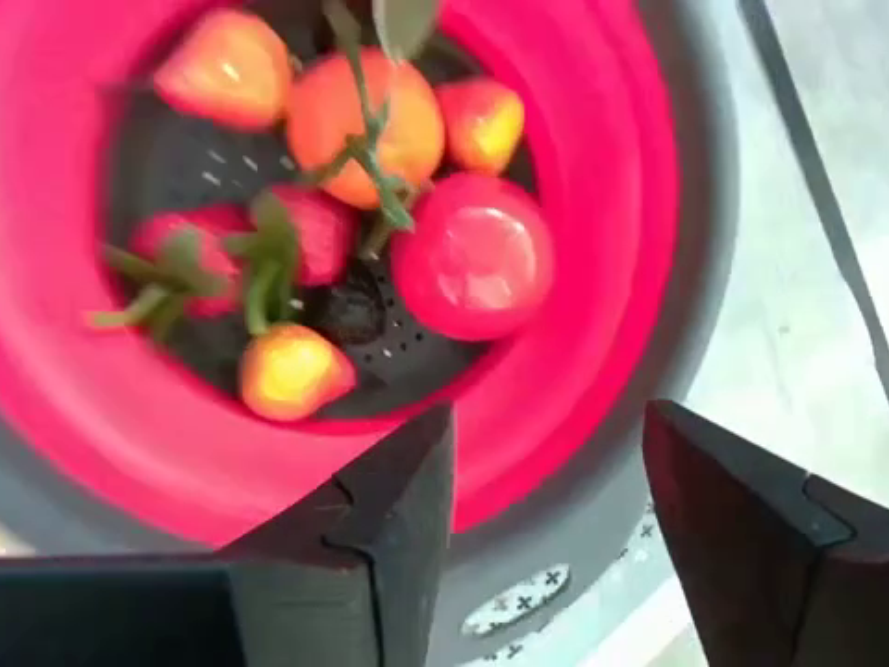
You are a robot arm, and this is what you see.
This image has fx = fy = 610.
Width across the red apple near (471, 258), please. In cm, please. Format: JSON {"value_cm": 4.9}
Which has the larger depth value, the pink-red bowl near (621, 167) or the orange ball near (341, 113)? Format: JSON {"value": "pink-red bowl"}
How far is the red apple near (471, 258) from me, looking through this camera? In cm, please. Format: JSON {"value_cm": 18.5}
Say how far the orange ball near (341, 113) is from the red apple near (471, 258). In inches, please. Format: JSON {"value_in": 2.1}
